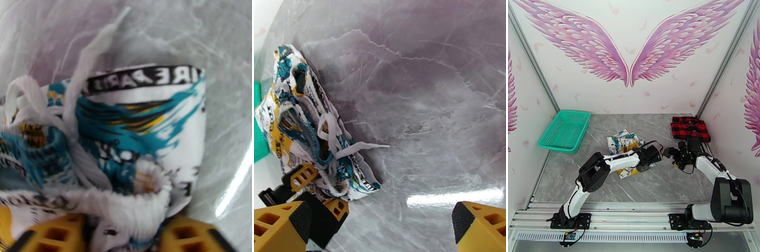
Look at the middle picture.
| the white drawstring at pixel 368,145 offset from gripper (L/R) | 1.6 centimeters to the left. |
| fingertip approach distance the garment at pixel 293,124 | 12.1 centimeters. |
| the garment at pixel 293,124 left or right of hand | Left. |
